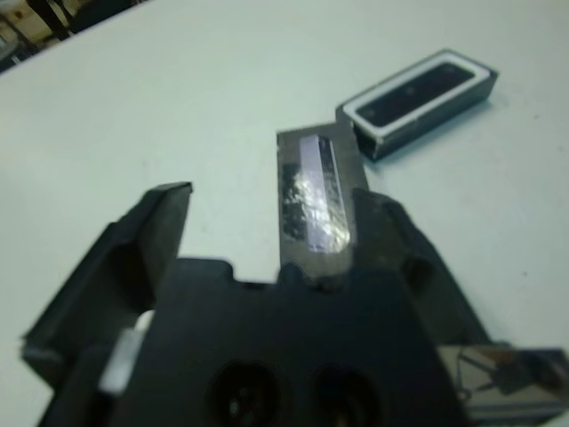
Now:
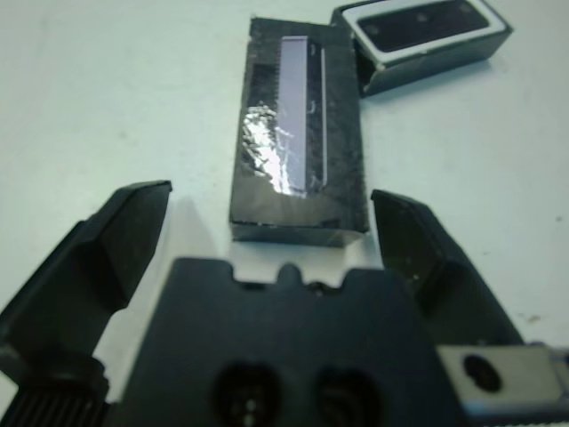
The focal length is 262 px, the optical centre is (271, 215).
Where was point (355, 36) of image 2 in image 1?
[354, 124]
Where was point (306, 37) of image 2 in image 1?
[317, 136]
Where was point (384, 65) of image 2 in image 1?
[382, 138]
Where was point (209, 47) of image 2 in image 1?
[252, 155]
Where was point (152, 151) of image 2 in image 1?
[223, 236]
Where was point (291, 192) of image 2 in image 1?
[319, 250]
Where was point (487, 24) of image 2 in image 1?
[472, 75]
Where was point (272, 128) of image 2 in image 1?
[301, 206]
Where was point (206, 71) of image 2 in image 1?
[253, 172]
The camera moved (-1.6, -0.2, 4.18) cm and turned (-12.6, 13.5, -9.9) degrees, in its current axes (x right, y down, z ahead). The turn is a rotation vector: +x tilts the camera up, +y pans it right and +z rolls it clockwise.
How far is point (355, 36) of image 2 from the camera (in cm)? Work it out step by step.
In image 1: (354, 124)
Lens distortion: small
Corrected for the turn = (354, 124) rotated by (12.6, -13.5, 9.9) degrees = (315, 72)
Disparity in x = 315 − 355 = -40 px
Pixels from centre = 315 − 271 = 44 px
Depth = (focal length × move right − pixels from centre × move ahead) / disparity = (262 × (-1.6) − 44 × 4.18) / (-40) = (-419.2 − 183.92) / (-40) = -603.12 / (-40) = 15.1 cm
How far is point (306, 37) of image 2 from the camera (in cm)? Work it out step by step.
In image 1: (317, 136)
Lens distortion: small
Corrected for the turn = (317, 136) rotated by (12.6, -13.5, 9.9) degrees = (275, 75)
Disparity in y = 75 − 37 = 38 px
Pixels from centre = 75 − 215 = -140 px
Depth = (focal length × move down − pixels from centre × move ahead) / disparity = (262 × (-0.2) − (-140) × 4.18) / 38 = (-52.4 − (-585.2)) / 38 = 532.8 / 38 = 14.0 cm
